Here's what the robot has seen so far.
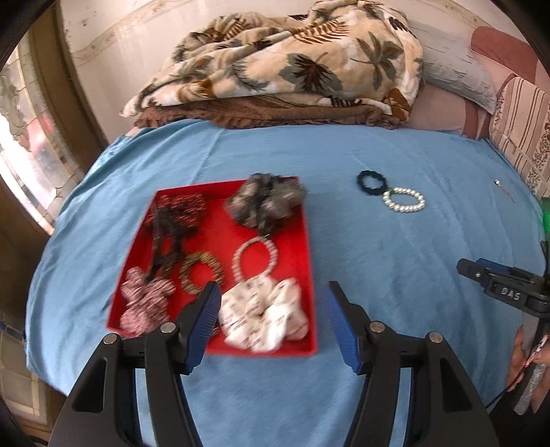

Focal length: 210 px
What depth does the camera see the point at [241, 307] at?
around 7 in
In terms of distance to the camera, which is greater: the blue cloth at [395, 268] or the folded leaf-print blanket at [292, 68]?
the folded leaf-print blanket
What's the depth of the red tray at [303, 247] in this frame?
around 9 in
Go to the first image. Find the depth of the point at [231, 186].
around 12 in
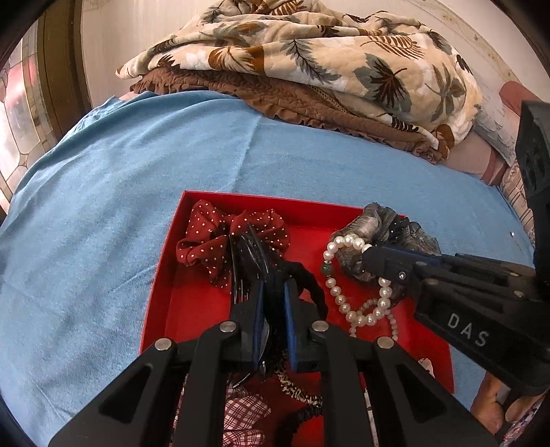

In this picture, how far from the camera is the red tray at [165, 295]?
around 5 in
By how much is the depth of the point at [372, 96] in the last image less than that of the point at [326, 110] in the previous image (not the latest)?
5 in
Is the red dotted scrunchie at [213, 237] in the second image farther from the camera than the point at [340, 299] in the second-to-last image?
yes
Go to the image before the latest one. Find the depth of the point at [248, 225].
around 11 in
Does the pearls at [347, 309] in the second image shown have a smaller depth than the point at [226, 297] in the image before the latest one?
yes
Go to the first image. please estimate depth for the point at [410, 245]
around 10 in
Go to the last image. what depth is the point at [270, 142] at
around 12 in
